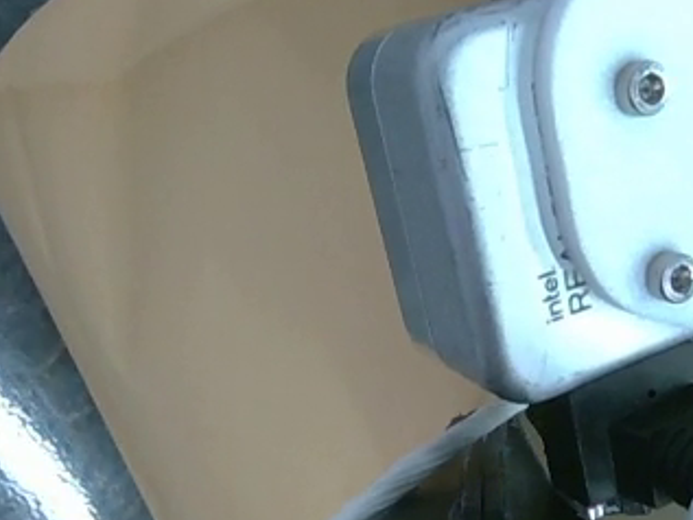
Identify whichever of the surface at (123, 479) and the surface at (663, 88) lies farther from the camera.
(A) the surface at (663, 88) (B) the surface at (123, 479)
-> (B)
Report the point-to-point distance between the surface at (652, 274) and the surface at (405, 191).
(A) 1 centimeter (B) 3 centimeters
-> (B)
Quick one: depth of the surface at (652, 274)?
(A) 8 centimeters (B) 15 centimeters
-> (A)
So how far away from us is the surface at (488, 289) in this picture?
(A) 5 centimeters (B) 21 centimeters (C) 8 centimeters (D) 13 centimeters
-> (C)
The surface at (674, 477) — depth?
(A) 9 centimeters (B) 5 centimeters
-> (A)
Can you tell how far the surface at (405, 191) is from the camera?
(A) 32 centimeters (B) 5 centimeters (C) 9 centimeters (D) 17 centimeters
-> (C)
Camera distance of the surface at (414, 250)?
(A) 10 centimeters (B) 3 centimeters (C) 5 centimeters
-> (A)
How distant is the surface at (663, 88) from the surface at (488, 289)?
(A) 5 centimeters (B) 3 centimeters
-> (B)
